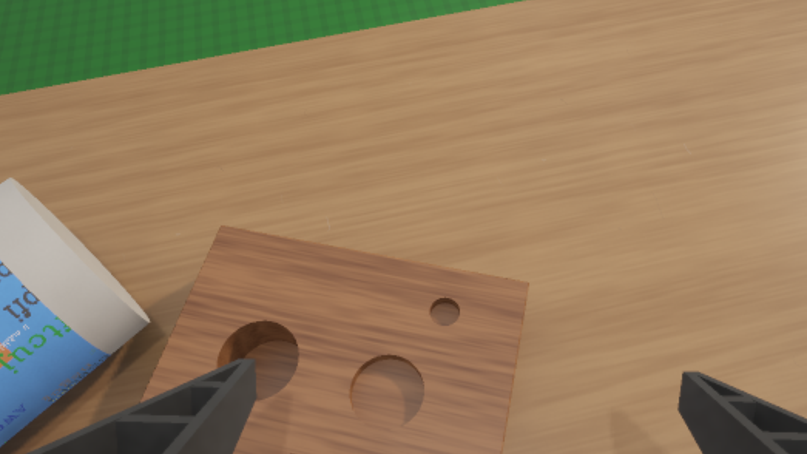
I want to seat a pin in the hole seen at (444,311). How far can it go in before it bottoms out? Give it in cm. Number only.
0.5
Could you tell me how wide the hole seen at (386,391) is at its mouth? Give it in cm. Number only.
2.3
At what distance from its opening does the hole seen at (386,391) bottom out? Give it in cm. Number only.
0.5
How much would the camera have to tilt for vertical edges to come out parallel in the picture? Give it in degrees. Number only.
60
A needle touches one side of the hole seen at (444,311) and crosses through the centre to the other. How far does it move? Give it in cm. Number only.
1.0
